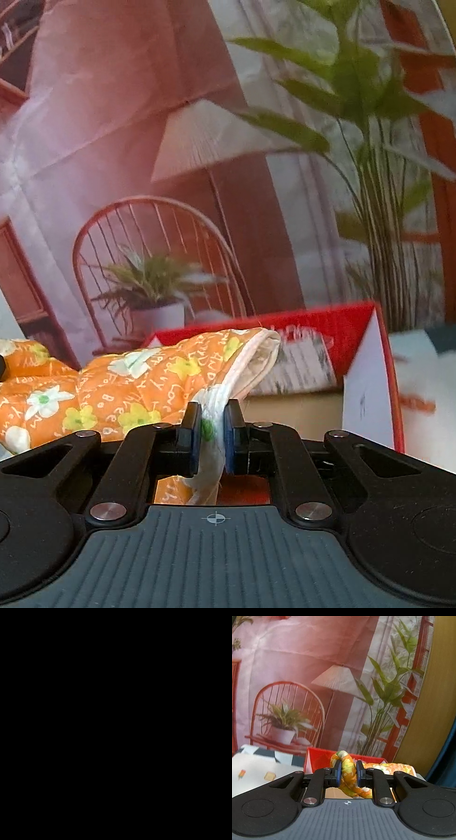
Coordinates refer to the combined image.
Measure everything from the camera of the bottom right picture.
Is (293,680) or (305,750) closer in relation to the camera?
(293,680)

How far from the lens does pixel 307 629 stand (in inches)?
17.76

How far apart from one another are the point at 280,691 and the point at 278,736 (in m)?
0.243

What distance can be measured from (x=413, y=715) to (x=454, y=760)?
1.226 feet

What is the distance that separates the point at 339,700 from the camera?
0.615 metres

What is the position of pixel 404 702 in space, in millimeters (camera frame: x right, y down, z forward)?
(337, -147, 659)

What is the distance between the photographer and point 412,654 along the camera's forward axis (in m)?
0.558

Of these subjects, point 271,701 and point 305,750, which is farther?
point 305,750

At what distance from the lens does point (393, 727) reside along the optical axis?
70.9cm

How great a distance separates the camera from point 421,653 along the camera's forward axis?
557 millimetres

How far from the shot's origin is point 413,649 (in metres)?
0.547

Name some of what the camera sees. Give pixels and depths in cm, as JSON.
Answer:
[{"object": "red box", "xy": [319, 759], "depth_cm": 43.0}, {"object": "mitt", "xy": [349, 771], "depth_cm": 13.5}, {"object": "white tablecloth", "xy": [256, 771], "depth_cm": 37.2}]

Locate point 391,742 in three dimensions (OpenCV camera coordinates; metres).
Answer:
(0.289, 0.088, 0.743)

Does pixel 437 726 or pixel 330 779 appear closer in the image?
pixel 330 779

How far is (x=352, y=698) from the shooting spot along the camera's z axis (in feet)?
2.043

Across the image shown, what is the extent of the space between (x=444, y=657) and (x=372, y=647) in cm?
45.6

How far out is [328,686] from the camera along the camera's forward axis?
58.2cm

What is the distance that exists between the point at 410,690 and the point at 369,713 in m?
0.278
